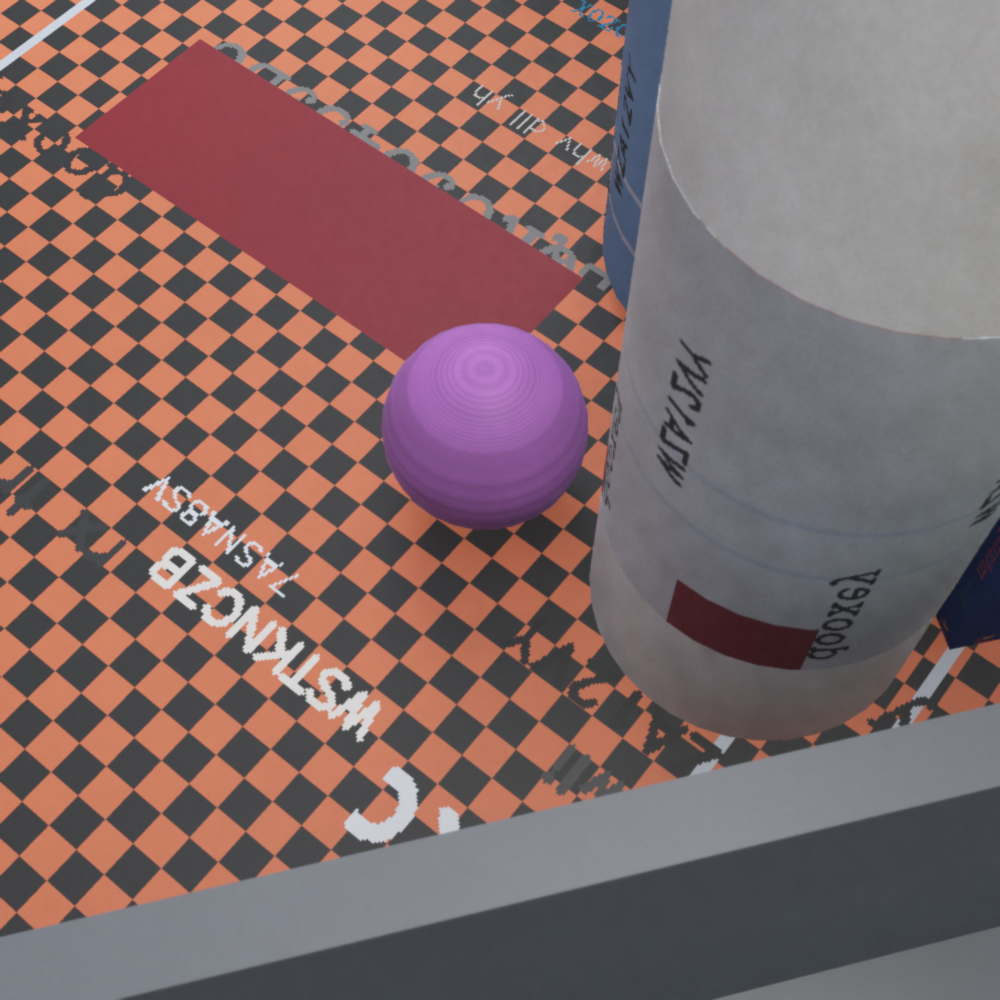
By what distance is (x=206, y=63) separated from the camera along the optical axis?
16.46 inches

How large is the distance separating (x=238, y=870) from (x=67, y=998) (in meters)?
0.129

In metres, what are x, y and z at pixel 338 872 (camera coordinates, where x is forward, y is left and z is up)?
(0.183, 0.020, -0.047)

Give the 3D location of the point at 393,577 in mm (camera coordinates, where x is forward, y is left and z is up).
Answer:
(337, 25, -18)

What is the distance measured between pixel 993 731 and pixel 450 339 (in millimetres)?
161

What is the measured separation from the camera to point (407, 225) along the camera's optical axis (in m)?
0.389

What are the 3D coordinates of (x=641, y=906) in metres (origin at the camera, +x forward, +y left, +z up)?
(0.200, -0.020, -0.056)

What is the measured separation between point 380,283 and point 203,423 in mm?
61

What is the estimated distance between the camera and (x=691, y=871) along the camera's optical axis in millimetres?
189

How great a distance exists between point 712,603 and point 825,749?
0.080 metres

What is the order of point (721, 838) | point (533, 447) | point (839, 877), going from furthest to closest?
point (533, 447), point (839, 877), point (721, 838)

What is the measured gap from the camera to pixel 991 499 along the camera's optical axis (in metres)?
0.237

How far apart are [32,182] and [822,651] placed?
0.826 feet

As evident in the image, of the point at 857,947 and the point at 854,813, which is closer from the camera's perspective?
the point at 854,813

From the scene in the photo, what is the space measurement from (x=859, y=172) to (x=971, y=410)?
5.0 centimetres

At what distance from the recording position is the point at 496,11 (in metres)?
0.430

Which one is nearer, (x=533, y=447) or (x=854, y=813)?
(x=854, y=813)

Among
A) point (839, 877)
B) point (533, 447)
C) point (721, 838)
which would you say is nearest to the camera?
point (721, 838)

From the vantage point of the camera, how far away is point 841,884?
0.220 metres

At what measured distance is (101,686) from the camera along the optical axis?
32.3 centimetres

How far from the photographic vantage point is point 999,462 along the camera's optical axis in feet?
0.729

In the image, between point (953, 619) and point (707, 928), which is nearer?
point (707, 928)

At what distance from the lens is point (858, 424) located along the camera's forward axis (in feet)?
0.681
